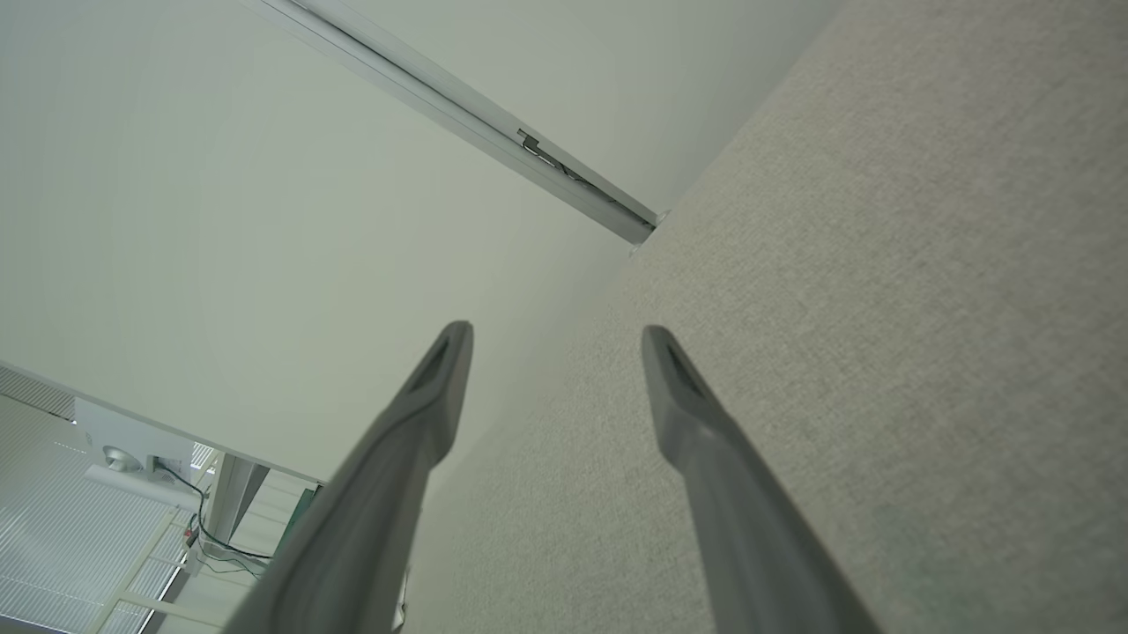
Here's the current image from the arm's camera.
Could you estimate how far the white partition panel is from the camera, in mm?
707 mm.
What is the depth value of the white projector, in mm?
1392 mm.
